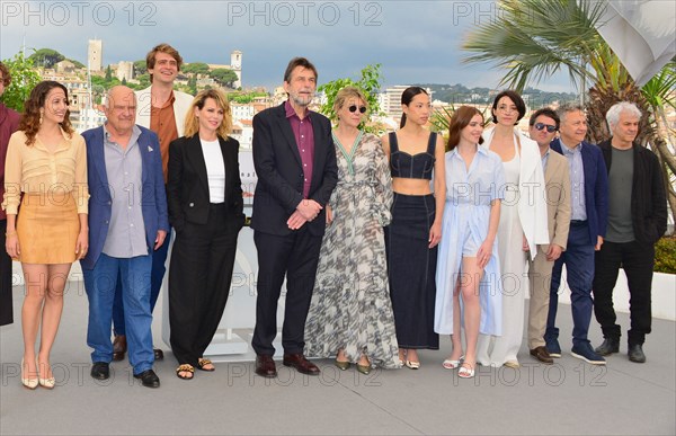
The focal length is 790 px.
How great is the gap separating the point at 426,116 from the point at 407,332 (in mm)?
1308

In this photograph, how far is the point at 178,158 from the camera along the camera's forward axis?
434cm

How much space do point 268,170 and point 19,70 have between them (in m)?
8.40

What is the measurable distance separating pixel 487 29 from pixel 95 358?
6.37m

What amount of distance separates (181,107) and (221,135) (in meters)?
0.49

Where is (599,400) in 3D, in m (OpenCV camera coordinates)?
(1.45, 1.01, 4.34)

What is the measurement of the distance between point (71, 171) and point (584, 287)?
3293 millimetres

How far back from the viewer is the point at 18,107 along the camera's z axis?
10.6m

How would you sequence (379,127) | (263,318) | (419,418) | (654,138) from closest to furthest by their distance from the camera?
(419,418) < (263,318) < (654,138) < (379,127)

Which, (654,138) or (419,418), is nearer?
(419,418)

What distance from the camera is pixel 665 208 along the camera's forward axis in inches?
208

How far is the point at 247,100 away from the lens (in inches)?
374

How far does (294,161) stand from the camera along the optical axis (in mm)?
4418

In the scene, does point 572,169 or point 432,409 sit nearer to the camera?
point 432,409

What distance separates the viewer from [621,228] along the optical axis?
528 cm

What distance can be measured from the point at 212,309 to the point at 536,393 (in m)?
1.90

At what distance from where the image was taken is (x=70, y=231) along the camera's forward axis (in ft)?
13.1

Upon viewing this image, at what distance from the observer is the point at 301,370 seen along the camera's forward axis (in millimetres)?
4570

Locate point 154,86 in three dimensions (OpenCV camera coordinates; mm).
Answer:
(-1119, -805, 4801)

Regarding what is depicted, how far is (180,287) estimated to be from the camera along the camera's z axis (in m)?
4.43

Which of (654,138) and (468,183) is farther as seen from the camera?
(654,138)

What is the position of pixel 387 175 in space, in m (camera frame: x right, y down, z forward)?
(0.29, -0.25, 4.57)

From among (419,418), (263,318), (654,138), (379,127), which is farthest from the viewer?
(379,127)
